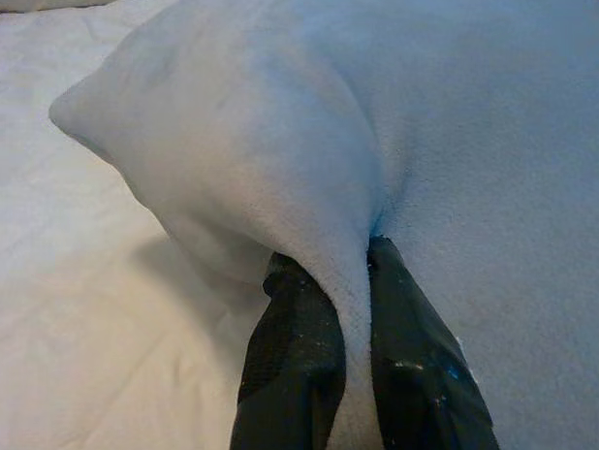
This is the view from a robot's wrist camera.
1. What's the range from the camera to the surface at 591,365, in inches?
Measured from the camera, the surface at 591,365 is 3.2 in away.
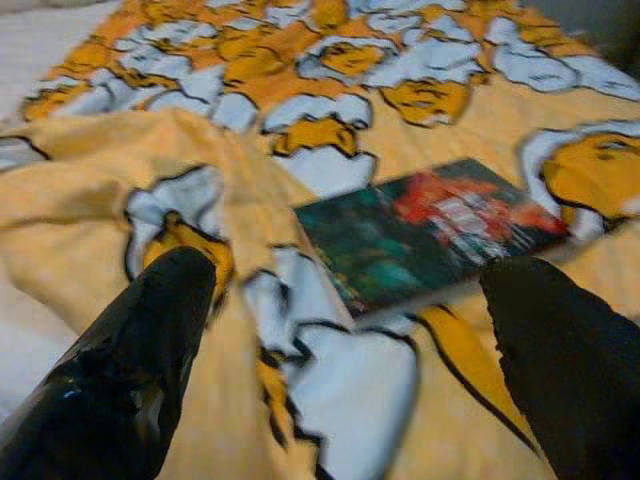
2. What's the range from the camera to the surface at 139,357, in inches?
Measured from the camera, the surface at 139,357 is 2.5 in away.
